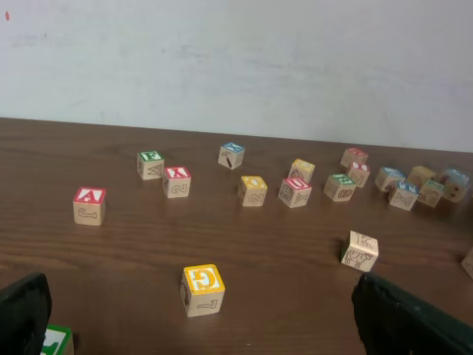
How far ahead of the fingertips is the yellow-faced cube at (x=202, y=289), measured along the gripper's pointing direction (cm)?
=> 12.9
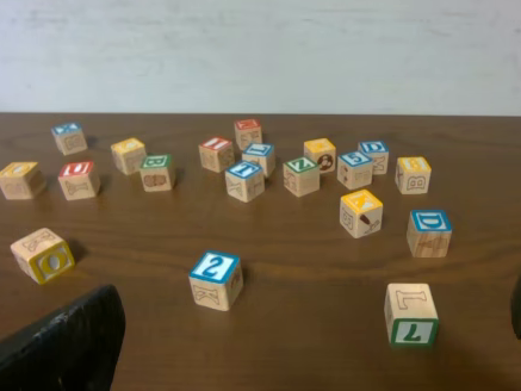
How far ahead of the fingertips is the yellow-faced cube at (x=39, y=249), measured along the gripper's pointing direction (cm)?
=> 18.4
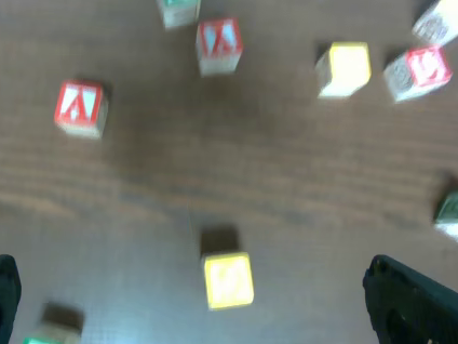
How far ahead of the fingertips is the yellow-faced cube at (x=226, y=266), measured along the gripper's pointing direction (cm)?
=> 10.9
